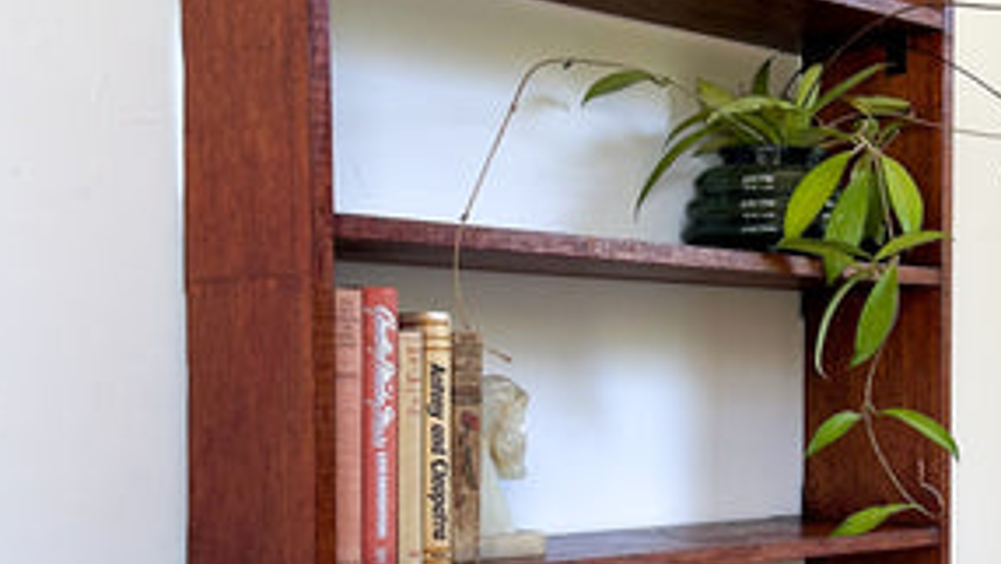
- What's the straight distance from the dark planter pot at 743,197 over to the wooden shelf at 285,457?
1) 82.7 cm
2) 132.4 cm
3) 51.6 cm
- 3
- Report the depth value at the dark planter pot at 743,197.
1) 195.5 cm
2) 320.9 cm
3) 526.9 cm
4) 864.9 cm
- 1
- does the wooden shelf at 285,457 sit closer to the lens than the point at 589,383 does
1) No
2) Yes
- 2
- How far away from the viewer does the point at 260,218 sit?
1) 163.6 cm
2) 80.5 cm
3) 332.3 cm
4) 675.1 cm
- 1
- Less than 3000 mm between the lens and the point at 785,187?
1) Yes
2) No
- 1
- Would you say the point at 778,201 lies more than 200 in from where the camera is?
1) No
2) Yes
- 1
